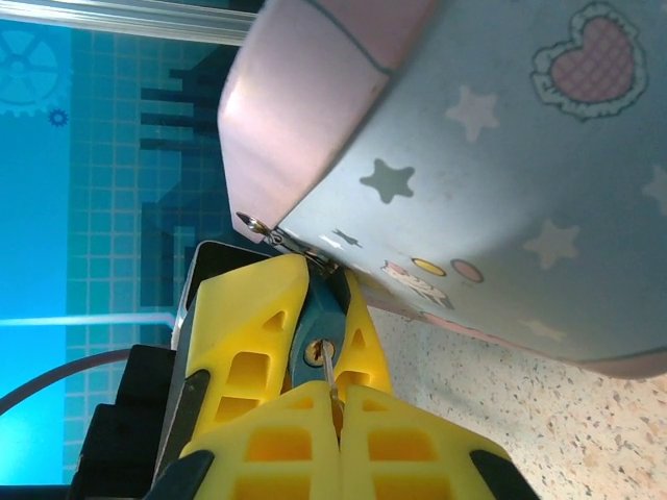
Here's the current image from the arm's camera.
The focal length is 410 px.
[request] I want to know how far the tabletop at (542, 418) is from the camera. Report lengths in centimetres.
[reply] about 17.5 centimetres
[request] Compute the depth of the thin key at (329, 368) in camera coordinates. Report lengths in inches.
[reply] about 4.1 inches
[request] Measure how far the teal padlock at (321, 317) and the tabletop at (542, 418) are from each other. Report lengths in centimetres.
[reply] about 13.1 centimetres
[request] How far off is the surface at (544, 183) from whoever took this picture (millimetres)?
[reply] about 49 millimetres
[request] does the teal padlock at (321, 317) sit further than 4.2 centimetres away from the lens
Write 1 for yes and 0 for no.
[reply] 1
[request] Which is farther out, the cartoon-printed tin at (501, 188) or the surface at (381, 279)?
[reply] the surface at (381, 279)
